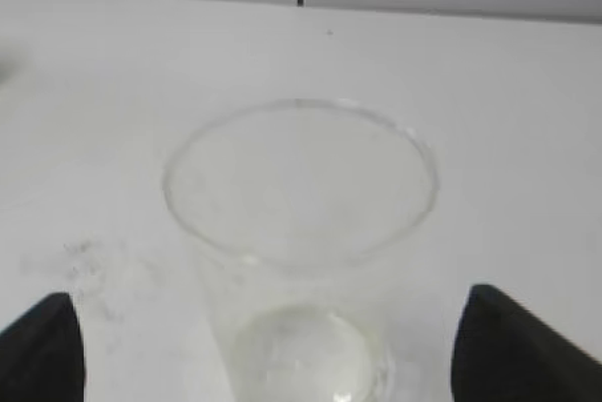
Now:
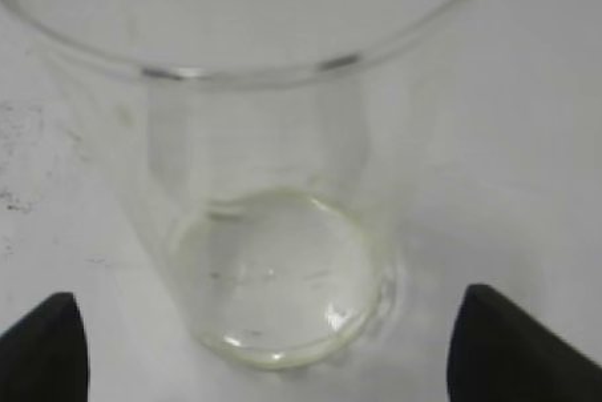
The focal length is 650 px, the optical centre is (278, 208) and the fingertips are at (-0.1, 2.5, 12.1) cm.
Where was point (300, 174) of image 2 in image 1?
[322, 298]
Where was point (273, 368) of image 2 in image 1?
out of view
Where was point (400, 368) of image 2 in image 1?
out of view
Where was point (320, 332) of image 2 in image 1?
out of view
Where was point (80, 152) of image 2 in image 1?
[154, 276]
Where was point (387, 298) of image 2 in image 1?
[381, 383]
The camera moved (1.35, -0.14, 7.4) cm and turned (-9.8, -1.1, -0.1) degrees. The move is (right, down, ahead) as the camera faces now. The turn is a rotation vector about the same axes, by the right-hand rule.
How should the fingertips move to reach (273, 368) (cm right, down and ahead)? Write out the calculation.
Same point in image 1: out of view, so can't triangulate
Depth by eye ≈ 14.9 cm
Right of the camera = (x − centre x) × depth ÷ focal length = (273 − 278) × 14.9 ÷ 650 = -0.1 cm
Down from the camera = (y − centre y) × depth ÷ focal length = (368 − 208) × 14.9 ÷ 650 = 3.7 cm
From the fingertips = (right, down, depth) − fingertips = (-0.1, 3.7, 14.9) − (-0.1, 2.5, 12.1) = (0.0, 1.2, 2.8) cm
Between the fingers? no
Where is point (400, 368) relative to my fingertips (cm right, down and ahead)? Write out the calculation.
Same point in image 1: out of view, so can't triangulate
Depth by eye ≈ 14.8 cm
Right of the camera = (x − centre x) × depth ÷ focal length = (400 − 278) × 14.8 ÷ 650 = 2.8 cm
Down from the camera = (y − centre y) × depth ÷ focal length = (368 − 208) × 14.8 ÷ 650 = 3.6 cm
From the fingertips = (right, down, depth) − fingertips = (2.8, 3.6, 14.8) − (-0.1, 2.5, 12.1) = (2.9, 1.1, 2.7) cm
Between the fingers? no
